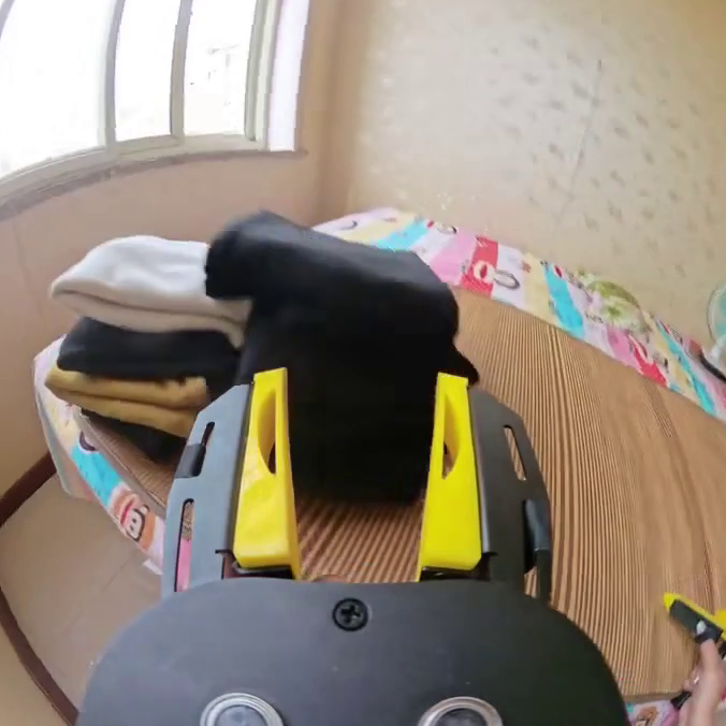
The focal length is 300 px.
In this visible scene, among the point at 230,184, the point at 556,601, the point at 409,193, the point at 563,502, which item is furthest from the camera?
the point at 409,193

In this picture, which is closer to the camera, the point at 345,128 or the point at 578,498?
the point at 578,498

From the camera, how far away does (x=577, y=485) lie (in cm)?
35.4

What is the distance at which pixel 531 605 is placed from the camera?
43mm

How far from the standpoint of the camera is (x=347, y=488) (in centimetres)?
29.1

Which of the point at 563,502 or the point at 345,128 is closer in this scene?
the point at 563,502

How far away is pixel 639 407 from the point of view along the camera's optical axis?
538 millimetres

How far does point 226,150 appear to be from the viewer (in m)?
0.934

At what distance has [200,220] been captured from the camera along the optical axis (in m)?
0.986

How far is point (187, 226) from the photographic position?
0.945 meters

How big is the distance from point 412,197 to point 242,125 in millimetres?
913

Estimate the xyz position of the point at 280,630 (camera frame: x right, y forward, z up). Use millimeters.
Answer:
(-15, 40, -48)

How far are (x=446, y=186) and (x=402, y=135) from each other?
0.342 m

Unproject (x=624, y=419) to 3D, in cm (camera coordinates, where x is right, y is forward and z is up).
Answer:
(55.4, 49.2, -11.1)

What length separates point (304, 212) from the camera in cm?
148.2

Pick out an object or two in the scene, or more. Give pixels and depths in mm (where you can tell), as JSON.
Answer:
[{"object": "mat", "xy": [619, 466], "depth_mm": 389}, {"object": "black pants", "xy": [338, 359]}]

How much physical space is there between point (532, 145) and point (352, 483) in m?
1.574

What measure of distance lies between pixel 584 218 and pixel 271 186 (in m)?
1.459
